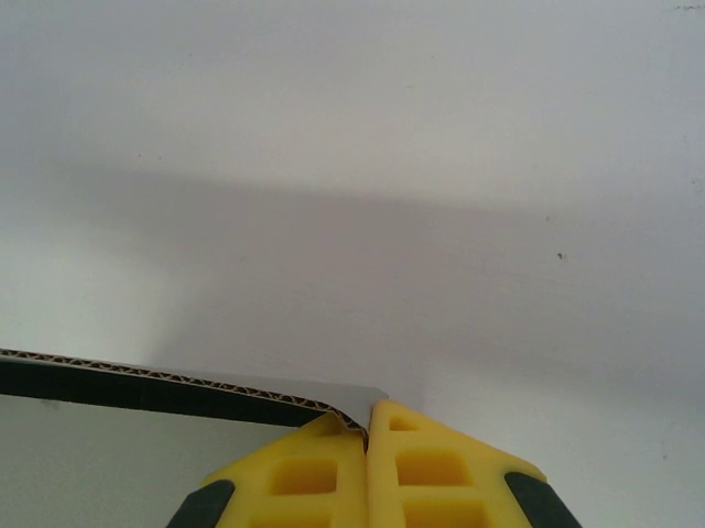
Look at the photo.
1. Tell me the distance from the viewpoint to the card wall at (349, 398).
The z-distance from the camera to the card wall at (349, 398) is 0.204 m.
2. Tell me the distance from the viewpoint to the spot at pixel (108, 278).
The z-distance from the camera to the spot at pixel (108, 278) is 0.257 m.
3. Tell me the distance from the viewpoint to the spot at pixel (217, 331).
The z-distance from the camera to the spot at pixel (217, 331) is 0.233 m.
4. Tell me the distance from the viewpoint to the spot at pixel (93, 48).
The z-distance from the camera to the spot at pixel (93, 48) is 0.322 m.
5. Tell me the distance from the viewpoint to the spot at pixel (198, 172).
The z-distance from the camera to the spot at pixel (198, 172) is 0.269 m.
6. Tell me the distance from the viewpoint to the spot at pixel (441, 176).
The z-distance from the camera to the spot at pixel (441, 176) is 0.237 m.
